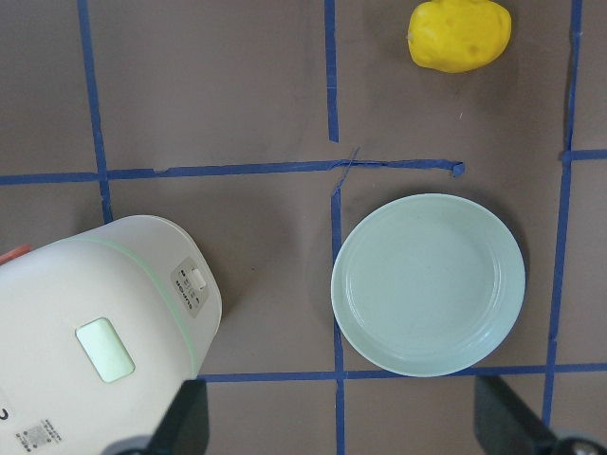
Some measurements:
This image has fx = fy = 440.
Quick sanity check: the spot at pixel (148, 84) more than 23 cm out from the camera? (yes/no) yes
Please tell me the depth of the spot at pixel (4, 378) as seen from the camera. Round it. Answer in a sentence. By my estimate, the spot at pixel (4, 378) is 30 cm from the camera.
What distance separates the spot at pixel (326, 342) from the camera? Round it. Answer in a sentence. In camera coordinates, the spot at pixel (326, 342) has a depth of 50 cm.
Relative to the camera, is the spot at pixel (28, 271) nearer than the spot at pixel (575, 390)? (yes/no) yes
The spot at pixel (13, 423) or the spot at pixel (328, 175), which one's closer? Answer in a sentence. Checking the spot at pixel (328, 175) against the spot at pixel (13, 423), the one with less depth is the spot at pixel (13, 423).
